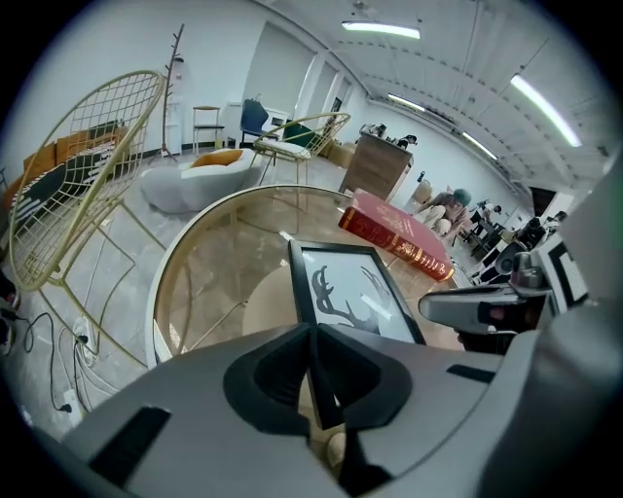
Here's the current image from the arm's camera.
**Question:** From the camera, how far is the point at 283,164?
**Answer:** About 1.978 meters.

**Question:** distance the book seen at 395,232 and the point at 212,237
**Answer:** About 0.330 meters.

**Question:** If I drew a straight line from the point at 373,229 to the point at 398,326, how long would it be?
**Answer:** About 0.173 meters.

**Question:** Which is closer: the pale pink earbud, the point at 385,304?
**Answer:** Not in view.

